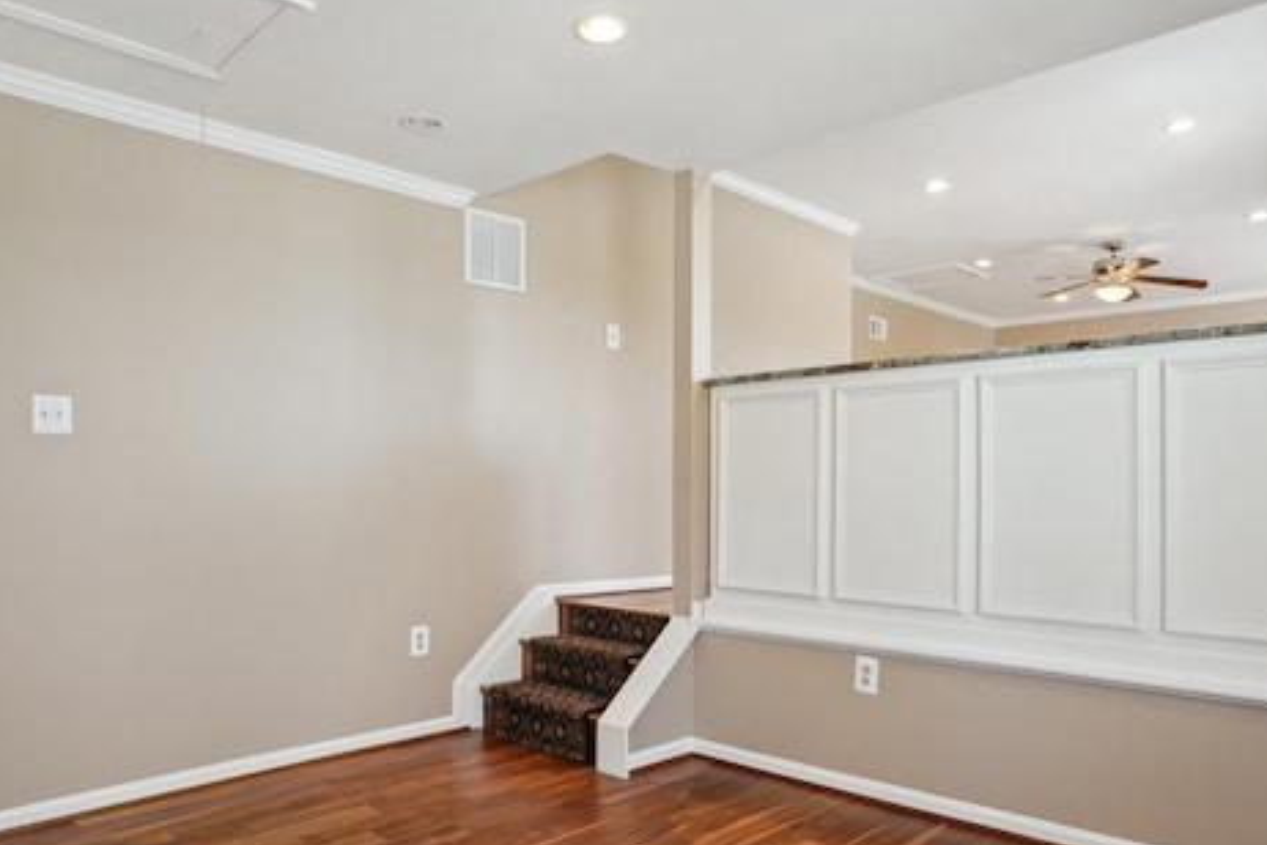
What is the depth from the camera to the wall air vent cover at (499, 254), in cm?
430.9
